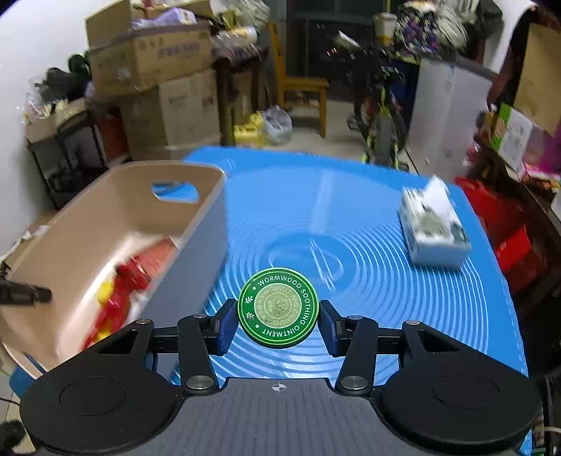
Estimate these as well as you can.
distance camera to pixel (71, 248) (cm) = 26.7
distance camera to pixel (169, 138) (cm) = 88.9
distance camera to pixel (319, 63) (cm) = 245.7
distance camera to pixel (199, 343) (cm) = 7.7
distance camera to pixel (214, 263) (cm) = 29.4
